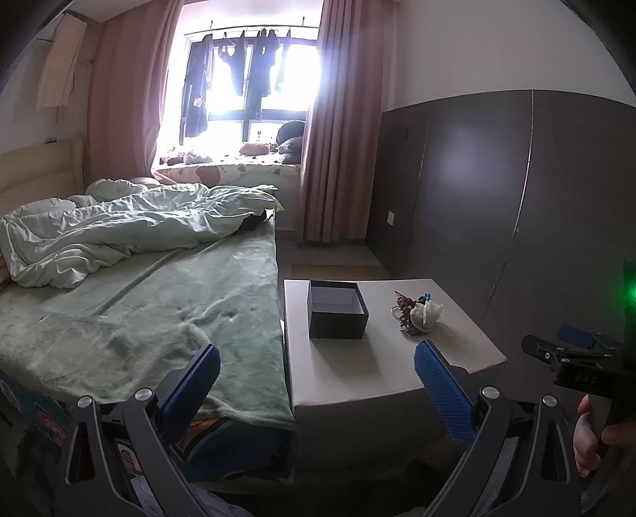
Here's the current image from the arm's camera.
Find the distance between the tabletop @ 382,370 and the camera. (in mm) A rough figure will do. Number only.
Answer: 382
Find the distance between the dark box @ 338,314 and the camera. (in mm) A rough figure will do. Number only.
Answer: 426
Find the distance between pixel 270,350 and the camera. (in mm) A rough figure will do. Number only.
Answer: 408
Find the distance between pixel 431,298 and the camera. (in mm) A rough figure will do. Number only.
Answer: 609
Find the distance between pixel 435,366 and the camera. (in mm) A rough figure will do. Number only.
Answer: 92
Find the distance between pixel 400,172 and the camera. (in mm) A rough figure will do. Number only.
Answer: 1509
